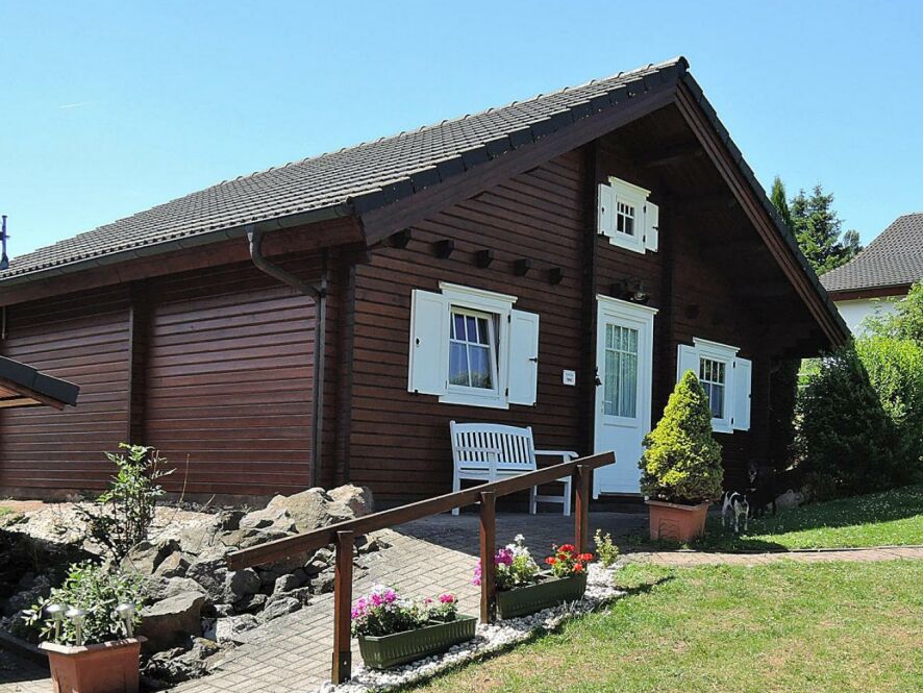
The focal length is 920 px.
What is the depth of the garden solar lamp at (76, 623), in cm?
574.6
